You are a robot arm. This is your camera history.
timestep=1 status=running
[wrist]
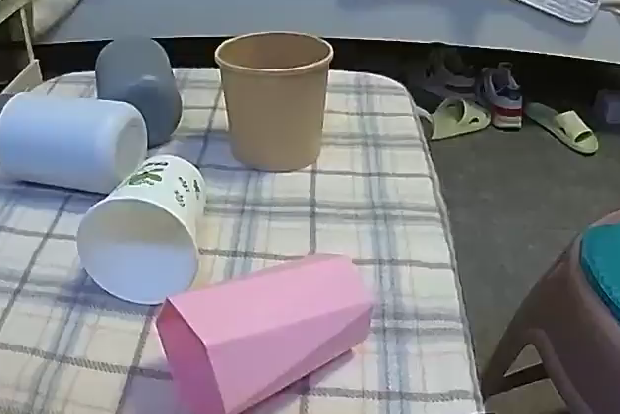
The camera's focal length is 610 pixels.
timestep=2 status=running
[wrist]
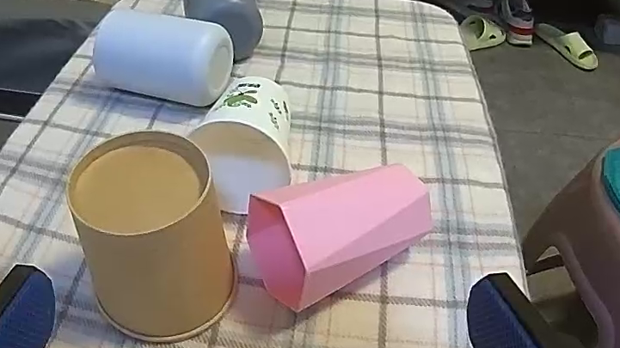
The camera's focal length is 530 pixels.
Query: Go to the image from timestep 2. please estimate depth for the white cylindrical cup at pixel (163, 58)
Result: It's roughly 0.409 metres from the lens.
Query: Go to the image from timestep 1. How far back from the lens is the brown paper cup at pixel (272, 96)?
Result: 0.429 metres.
